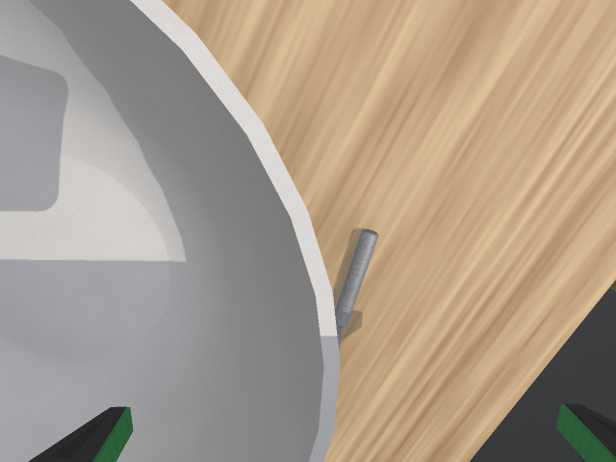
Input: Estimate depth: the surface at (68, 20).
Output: 7.5 cm or so.
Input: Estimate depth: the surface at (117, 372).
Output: 13.1 cm or so.
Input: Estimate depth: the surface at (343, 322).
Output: 12.4 cm or so.
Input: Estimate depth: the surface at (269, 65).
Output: 10.7 cm or so.
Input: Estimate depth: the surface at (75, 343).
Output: 12.9 cm or so.
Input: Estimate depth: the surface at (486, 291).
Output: 12.7 cm or so.
